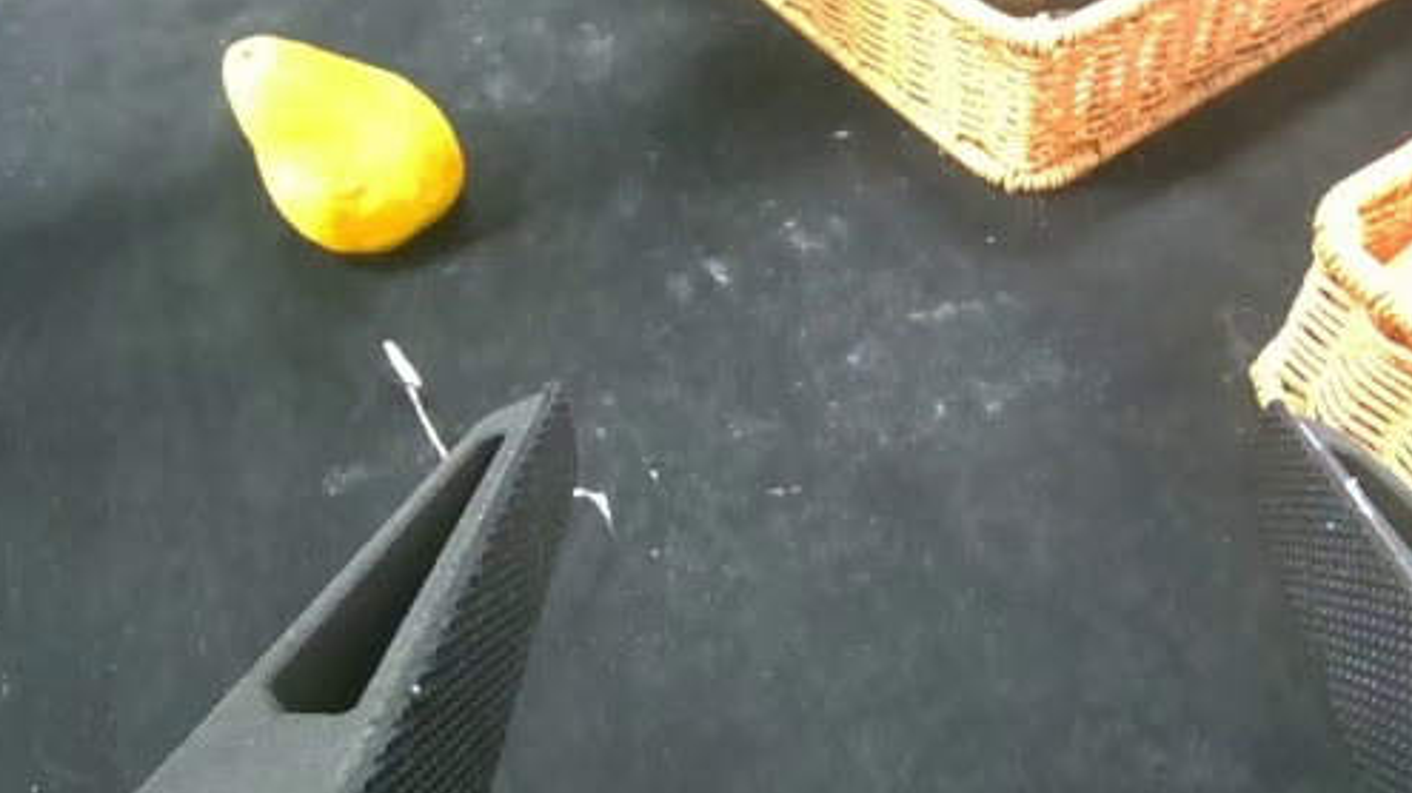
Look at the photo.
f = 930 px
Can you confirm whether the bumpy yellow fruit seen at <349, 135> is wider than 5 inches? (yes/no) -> No
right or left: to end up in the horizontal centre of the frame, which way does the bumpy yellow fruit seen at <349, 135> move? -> Right
